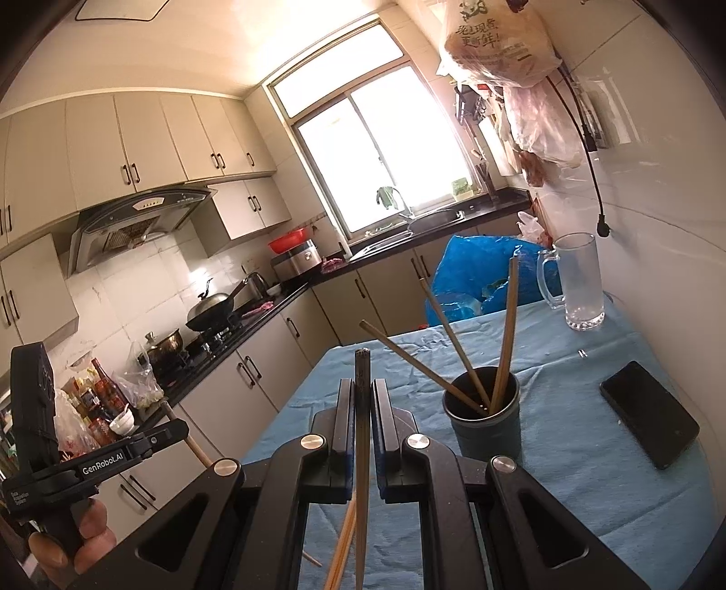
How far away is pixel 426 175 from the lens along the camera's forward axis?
6.021 ft

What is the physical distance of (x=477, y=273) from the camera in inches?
31.10

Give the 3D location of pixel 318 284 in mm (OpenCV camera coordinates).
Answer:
(-257, -194, 1801)

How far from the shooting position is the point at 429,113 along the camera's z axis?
1.59m

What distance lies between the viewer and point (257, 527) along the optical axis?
0.05 m

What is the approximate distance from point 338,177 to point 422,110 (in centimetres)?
87.9

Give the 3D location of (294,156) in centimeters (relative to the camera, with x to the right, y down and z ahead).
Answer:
(-52.1, -129.4, 198.4)

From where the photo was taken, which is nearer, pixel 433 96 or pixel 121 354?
pixel 121 354

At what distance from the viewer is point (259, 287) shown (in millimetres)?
1947

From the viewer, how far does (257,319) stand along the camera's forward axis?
1405 millimetres

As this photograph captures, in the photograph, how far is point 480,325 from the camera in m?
0.54

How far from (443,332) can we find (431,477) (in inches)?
21.57

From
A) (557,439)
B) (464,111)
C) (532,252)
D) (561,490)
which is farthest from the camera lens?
(464,111)

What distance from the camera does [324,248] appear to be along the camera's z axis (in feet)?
7.43

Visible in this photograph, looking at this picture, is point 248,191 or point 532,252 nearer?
point 532,252

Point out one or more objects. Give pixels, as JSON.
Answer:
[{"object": "black phone", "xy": [649, 413]}, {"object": "clear glass mug", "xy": [581, 282]}]

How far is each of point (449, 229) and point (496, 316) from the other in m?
0.96

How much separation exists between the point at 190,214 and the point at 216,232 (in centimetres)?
22.6
